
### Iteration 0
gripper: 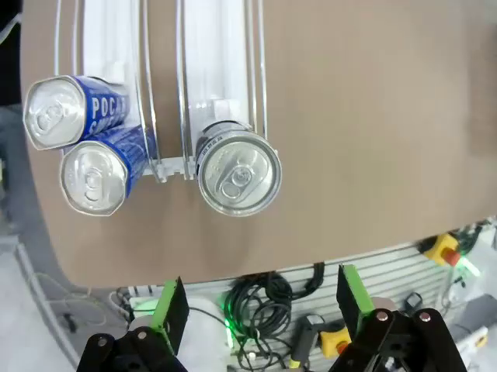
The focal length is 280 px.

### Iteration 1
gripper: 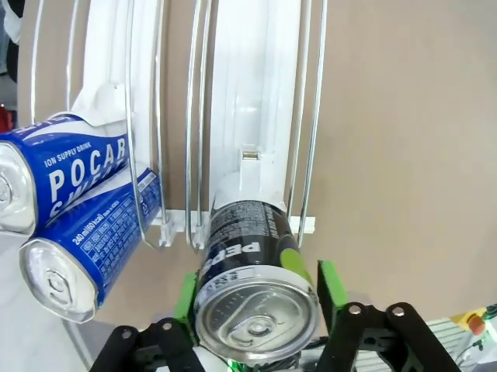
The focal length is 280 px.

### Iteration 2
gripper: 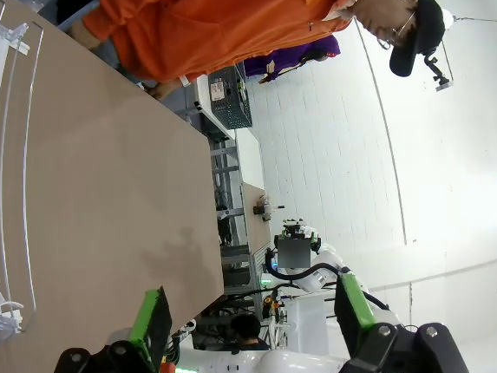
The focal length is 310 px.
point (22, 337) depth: 28.6 cm
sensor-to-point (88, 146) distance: 49.4 cm
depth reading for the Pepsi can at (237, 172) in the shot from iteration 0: 17.6 cm
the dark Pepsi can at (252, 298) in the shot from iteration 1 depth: 10.6 cm
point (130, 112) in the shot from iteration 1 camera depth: 20.4 cm
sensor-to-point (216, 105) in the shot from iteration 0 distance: 28.6 cm
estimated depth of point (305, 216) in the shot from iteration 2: 382.8 cm
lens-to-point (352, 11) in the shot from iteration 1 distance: 19.1 cm
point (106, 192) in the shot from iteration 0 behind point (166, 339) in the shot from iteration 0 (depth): 6.9 cm
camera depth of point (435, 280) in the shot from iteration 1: 30.2 cm
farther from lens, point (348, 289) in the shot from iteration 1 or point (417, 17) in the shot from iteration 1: point (348, 289) in the shot from iteration 1
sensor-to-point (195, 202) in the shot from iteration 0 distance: 33.1 cm
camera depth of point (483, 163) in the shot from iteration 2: 323.6 cm
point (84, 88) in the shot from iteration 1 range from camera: 20.0 cm
